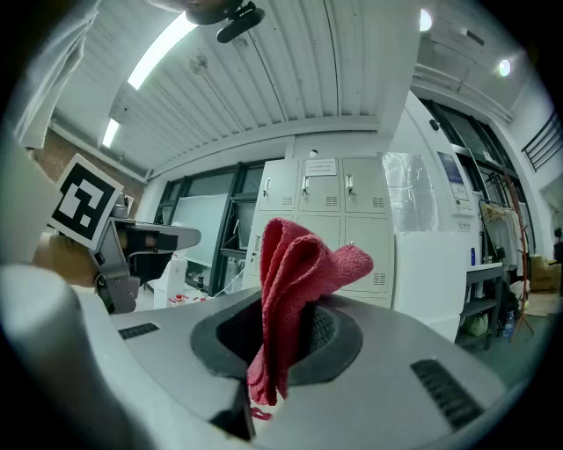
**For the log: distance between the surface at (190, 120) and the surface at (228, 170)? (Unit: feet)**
~3.7 feet.

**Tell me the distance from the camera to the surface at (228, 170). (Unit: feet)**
~7.9 feet.

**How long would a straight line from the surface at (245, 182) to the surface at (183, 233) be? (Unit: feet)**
~7.4 feet.

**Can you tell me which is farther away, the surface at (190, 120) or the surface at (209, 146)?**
The surface at (209, 146).

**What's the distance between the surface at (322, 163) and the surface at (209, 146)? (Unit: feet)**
~7.6 feet.

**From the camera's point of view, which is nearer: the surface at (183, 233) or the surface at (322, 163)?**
The surface at (183, 233).

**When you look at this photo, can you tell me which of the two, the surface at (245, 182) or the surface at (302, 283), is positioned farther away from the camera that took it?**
The surface at (245, 182).

